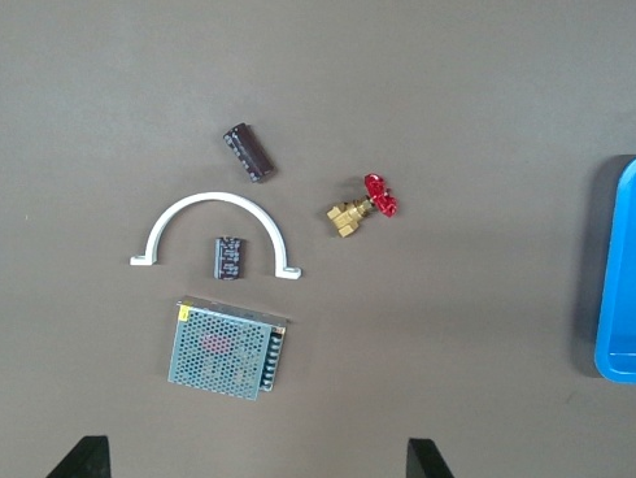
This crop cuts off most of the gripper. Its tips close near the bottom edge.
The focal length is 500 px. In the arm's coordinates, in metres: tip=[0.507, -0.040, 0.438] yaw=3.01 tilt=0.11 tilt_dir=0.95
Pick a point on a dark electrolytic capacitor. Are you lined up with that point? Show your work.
Dark electrolytic capacitor: at (240, 139)
Spot straight below the gripper: (299, 260)
Offset right in the picture ≈ -0.061 m
Offset up in the picture ≈ 0.139 m
Picture right, in the arm's axes = (cos(yaw), sin(yaw)) = (cos(3.01), sin(3.01)) = (-0.991, 0.131)
Picture up, in the arm's axes = (-sin(yaw), cos(yaw)) = (-0.131, -0.991)
Move = offset right × picture right + offset up × picture up = -0.061 × (-0.991, 0.131) + 0.139 × (-0.131, -0.991) = (0.042, -0.146) m
New position = tip + move = (0.507, -0.040) + (0.042, -0.146) = (0.549, -0.186) m
Length of the move = √(0.042² + (-0.146)²) = 0.152 m
Lined up (within 0.02 m)? 0.152 ≥ 0.02, so no
